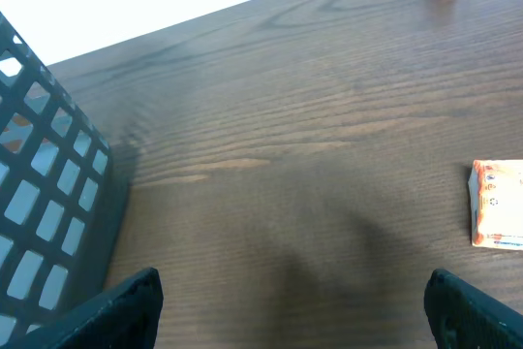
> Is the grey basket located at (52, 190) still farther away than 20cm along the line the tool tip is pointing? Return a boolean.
false
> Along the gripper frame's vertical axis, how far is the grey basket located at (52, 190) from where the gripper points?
down 2.8cm
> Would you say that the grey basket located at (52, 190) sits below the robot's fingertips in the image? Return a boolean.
false
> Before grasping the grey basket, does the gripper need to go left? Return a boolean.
true
